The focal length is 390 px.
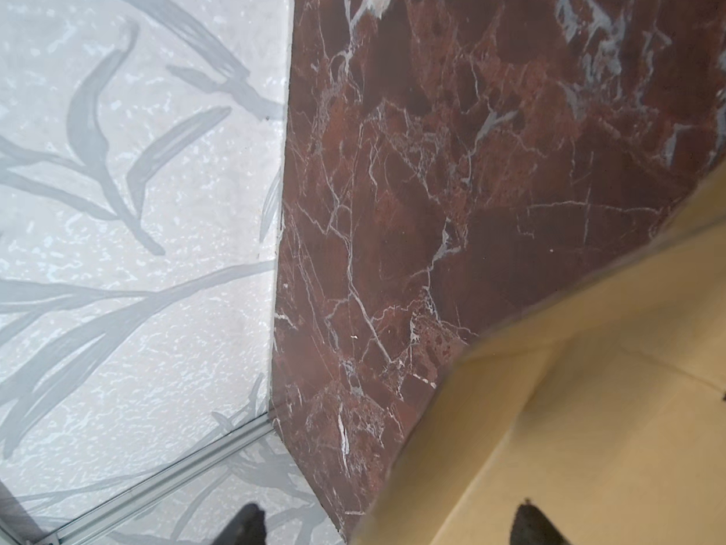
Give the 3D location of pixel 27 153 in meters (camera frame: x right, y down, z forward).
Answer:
(-0.268, -0.088, 0.337)

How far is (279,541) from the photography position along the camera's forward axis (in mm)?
681

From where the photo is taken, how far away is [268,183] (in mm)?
488

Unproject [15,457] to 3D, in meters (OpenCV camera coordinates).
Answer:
(-0.426, 0.215, 0.496)

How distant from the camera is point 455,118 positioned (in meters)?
0.25

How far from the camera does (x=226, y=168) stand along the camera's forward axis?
44.6 cm

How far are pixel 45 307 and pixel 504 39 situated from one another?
0.47 meters

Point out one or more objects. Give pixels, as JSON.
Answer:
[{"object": "paper box", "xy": [625, 477]}]

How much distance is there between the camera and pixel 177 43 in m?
0.35

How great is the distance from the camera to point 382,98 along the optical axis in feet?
0.98

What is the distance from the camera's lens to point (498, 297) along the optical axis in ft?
0.86

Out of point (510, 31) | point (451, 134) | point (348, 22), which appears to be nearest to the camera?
point (510, 31)

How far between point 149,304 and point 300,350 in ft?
0.63

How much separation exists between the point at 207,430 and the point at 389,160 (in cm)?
61.8

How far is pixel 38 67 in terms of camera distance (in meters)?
0.31

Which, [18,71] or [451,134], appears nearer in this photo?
[451,134]

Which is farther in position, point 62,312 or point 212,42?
point 62,312

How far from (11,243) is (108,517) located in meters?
0.50
